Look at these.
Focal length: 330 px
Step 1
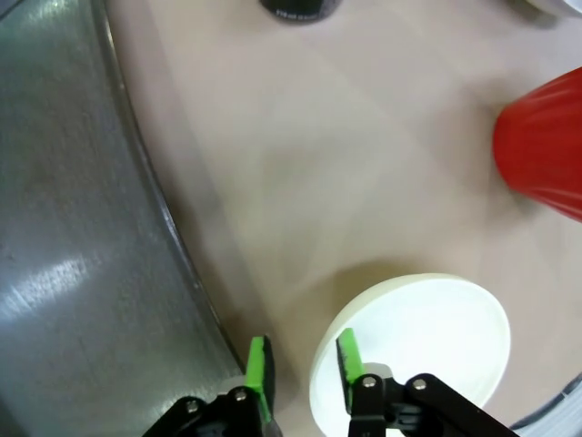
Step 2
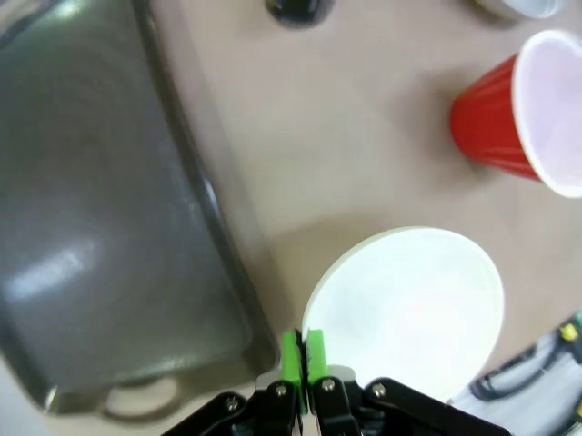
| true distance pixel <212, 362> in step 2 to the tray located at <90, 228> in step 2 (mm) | 145 |
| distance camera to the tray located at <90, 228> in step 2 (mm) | 214 |
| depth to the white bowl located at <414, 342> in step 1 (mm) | 168 |
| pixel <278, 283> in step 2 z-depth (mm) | 247 |
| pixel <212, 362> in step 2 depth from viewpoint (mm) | 253 |
